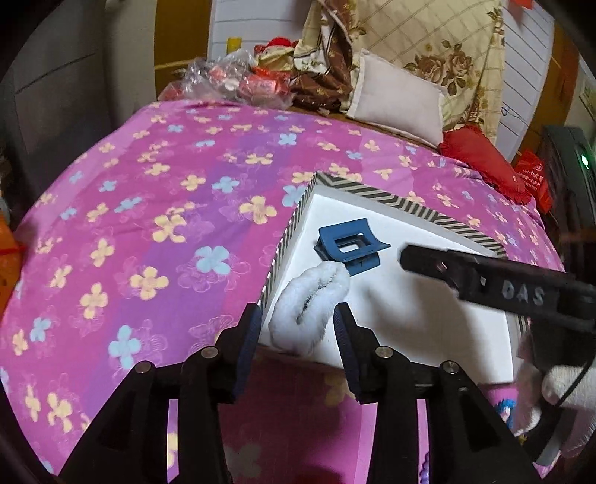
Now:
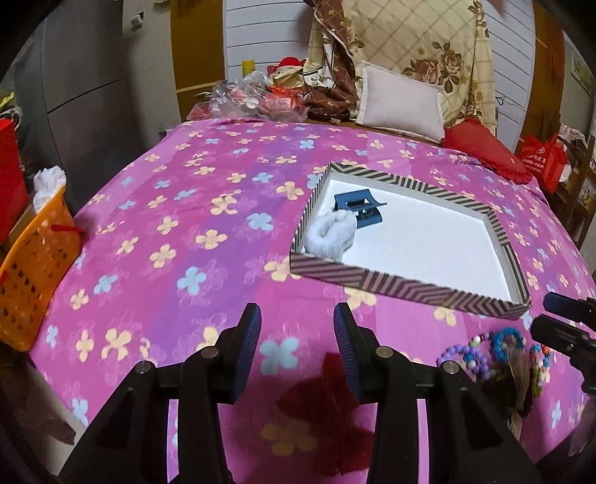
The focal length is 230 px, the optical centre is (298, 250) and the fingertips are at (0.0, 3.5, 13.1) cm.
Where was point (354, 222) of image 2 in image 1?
[346, 283]
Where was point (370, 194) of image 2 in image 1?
[368, 226]
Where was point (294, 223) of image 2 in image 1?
[260, 265]
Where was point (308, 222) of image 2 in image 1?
[281, 269]
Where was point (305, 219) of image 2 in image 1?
[278, 263]
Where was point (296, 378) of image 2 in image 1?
out of view
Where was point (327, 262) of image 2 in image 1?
[303, 360]
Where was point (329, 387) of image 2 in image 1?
out of view
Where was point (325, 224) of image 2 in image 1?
[304, 294]
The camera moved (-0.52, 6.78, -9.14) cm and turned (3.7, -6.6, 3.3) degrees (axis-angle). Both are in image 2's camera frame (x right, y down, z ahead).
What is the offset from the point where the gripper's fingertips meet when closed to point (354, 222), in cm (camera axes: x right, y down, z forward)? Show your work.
Same point in image 1: (346, 283)
Lens distortion: small
Without the rotation = (346, 283) rotated by (-3.7, 6.6, -3.3) degrees = (378, 296)
Shift in y = 296 - 222 = 74 px
Pixels from centre = 296 - 250 = 46 px
Depth = (focal length · move down - pixels from centre · move ahead) / shift = (230 · 6.78 - 46 · (-9.14)) / 74 = (1559.4 - (-420.44)) / 74 = 1979.84 / 74 = 26.8 cm
Right of the camera ≈ 6.8 cm
Down from the camera ≈ -3.4 cm
From the fingertips = (right, down, depth) - fingertips = (6.8, -3.4, 26.8) - (0.0, 3.5, 13.1) = (6.8, -6.9, 13.7) cm
Would the fingertips close on that exact spot? no
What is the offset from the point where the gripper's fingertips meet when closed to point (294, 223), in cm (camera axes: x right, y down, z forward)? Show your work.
Same point in image 1: (260, 265)
Lens distortion: small
Without the rotation = (260, 265) rotated by (-3.7, 6.6, -3.3) degrees = (288, 281)
Shift in y = 281 - 223 = 58 px
Pixels from centre = 281 - 250 = 31 px
Depth = (focal length · move down - pixels from centre · move ahead) / shift = (230 · 6.78 - 31 · (-9.14)) / 58 = (1559.4 - (-283.34)) / 58 = 1842.74 / 58 = 31.8 cm
Right of the camera = (x - centre x) · depth / focal length = (294 - 298) · 31.8 / 230 = -0.6 cm
Down from the camera = (y - centre y) · depth / focal length = (223 - 250) · 31.8 / 230 = -3.7 cm
From the fingertips = (right, down, depth) - fingertips = (-0.6, -3.7, 31.8) - (0.0, 3.5, 13.1) = (-0.6, -7.2, 18.7) cm
Would the fingertips close on that exact spot? no
